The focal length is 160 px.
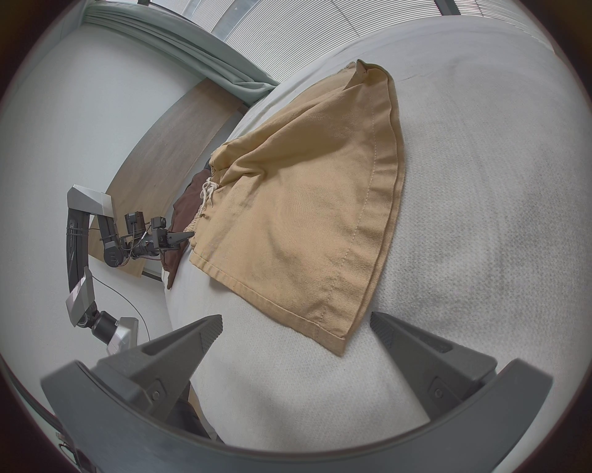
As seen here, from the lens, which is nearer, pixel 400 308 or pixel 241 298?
pixel 400 308

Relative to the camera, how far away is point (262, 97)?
3.142 ft

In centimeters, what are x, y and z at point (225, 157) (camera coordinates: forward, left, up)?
(30.6, 14.9, 17.1)

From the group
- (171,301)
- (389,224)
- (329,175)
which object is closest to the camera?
(389,224)

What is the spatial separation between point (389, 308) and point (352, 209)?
68mm

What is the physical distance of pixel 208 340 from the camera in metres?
0.07

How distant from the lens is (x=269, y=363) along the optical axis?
0.10 meters

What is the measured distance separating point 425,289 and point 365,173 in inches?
3.49

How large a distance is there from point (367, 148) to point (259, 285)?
150 millimetres

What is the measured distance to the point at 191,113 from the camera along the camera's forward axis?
817mm

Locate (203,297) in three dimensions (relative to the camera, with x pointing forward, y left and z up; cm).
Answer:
(21.7, 14.1, -9.2)

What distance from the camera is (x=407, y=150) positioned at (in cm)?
9.2

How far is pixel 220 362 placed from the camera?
0.439 feet

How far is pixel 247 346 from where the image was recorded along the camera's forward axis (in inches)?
4.72

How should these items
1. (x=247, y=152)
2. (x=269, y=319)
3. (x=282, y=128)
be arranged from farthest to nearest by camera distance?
(x=247, y=152) > (x=282, y=128) > (x=269, y=319)

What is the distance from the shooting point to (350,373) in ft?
0.21

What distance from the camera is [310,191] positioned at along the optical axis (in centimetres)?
14.4

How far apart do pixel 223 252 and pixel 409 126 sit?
233 mm

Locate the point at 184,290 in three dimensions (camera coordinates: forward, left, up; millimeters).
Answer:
(297, 239, -116)

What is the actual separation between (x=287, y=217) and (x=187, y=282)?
11.55 inches

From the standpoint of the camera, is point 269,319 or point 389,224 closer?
point 389,224

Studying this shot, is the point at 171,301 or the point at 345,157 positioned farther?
the point at 171,301

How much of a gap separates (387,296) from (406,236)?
0.03m
